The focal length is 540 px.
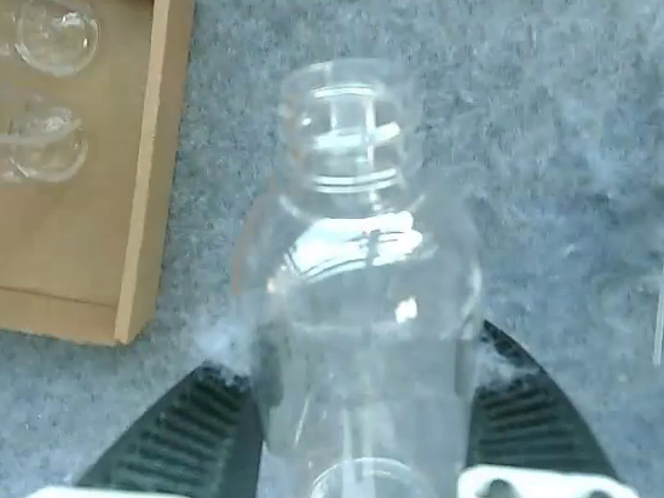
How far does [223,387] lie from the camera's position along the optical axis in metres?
0.106

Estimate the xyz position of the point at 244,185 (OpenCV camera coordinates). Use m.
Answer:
(-0.040, -0.029, 0.250)

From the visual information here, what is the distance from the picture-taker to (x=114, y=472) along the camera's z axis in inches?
3.25

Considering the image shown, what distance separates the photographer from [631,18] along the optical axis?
231 mm

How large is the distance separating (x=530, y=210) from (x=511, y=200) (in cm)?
1.0

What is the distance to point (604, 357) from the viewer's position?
258 millimetres

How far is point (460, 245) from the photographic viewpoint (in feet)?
0.808

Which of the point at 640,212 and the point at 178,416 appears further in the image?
the point at 640,212

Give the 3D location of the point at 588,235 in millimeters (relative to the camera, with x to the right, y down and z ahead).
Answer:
(115, -6, 249)

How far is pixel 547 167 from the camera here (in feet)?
0.798

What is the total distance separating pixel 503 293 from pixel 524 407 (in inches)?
6.55

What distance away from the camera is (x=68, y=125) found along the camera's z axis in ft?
0.806

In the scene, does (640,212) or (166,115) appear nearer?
(166,115)

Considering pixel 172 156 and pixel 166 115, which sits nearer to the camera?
pixel 166 115

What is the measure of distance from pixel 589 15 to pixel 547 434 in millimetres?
204

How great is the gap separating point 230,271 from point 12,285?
105 mm

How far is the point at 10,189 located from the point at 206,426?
0.691 ft

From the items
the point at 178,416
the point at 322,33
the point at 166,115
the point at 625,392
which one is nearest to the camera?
the point at 178,416

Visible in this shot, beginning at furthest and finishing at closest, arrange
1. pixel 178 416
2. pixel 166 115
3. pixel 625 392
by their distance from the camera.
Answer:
pixel 625 392, pixel 166 115, pixel 178 416

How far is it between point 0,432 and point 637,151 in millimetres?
334

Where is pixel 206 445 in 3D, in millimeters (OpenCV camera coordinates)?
(-21, 33, 92)

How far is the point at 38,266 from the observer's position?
0.259 metres

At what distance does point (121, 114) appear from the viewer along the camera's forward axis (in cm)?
24.6
